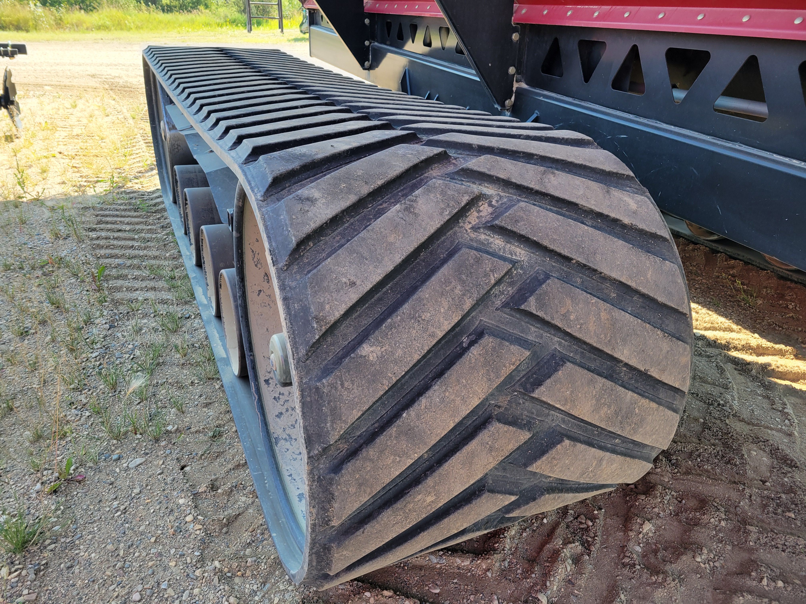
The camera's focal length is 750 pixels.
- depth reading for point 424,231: 187 centimetres
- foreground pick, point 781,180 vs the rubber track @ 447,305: the rubber track @ 447,305
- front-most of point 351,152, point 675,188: point 351,152
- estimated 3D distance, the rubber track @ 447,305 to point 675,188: 119 centimetres
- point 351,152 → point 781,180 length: 125 centimetres
